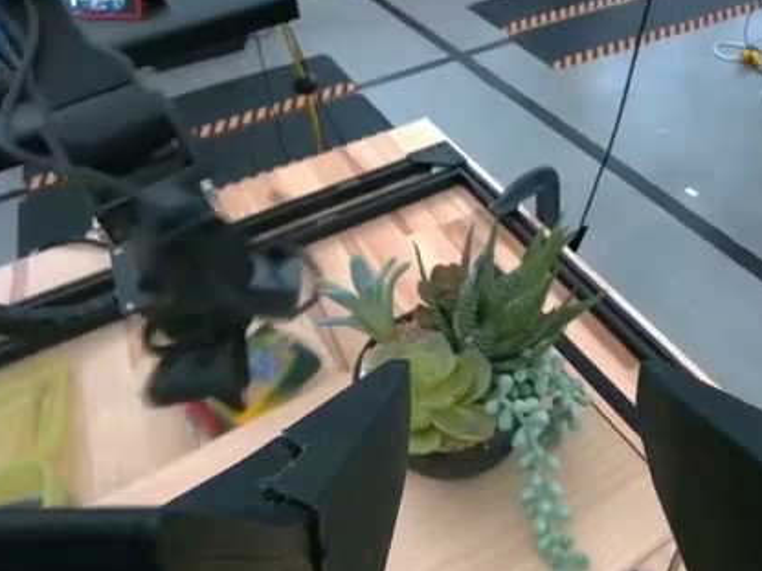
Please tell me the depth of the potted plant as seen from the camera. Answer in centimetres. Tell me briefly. It's 30.6 centimeters away.
